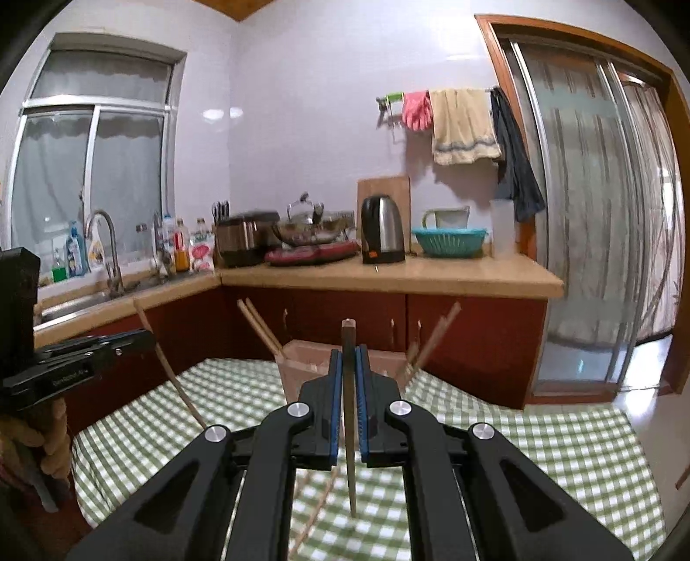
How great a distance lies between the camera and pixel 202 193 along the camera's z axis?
144.4 cm

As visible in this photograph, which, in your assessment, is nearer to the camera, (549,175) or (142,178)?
(549,175)

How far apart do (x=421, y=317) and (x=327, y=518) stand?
525 mm

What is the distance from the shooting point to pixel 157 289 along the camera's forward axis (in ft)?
2.536

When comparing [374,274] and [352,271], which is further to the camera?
[352,271]

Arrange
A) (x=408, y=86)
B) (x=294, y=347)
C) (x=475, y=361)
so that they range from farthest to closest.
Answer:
(x=408, y=86) → (x=475, y=361) → (x=294, y=347)

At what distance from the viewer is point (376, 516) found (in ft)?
0.729

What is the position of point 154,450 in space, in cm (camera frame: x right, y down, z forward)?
(-33.1, 28.7, 30.2)

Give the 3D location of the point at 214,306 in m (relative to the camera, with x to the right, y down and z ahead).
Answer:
(-0.506, 0.099, 0.954)

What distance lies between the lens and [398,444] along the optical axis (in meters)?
0.064

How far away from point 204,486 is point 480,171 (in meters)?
1.237

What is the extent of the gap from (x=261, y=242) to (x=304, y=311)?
1.472 feet

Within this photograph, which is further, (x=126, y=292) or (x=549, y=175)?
(x=549, y=175)

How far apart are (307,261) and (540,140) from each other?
1192mm

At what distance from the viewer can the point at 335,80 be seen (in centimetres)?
116.1

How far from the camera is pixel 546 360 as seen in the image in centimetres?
116.2

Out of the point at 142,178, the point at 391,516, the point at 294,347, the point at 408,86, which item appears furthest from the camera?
the point at 142,178

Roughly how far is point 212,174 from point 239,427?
1.600 metres

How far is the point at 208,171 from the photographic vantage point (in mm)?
1466

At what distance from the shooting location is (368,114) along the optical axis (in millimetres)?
1140

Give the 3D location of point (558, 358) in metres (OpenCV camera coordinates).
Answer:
(1.217, 0.433, 1.117)

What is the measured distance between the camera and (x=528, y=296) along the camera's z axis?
1.681 ft

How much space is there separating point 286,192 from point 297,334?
90.3 centimetres
